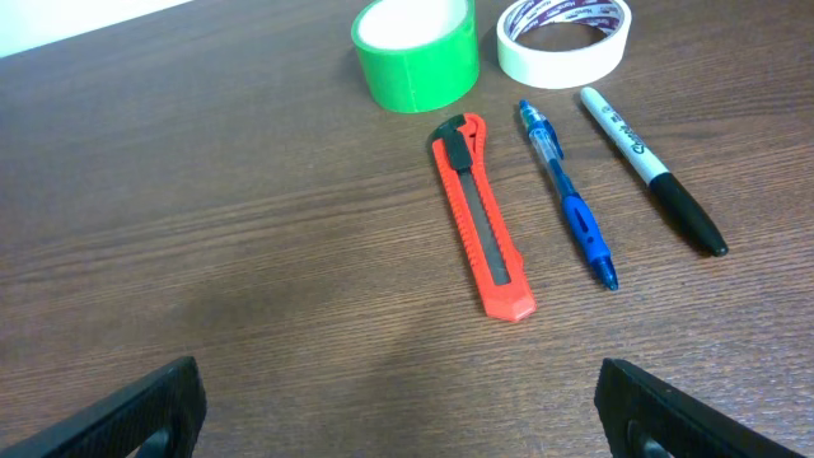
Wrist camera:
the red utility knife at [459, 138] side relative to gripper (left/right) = right
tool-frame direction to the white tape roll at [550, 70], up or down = up
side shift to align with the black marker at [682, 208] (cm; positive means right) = 14.1
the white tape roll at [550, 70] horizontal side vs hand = right
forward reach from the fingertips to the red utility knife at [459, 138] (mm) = 195
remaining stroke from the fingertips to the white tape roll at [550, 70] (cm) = 23.1
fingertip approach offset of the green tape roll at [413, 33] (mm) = 303
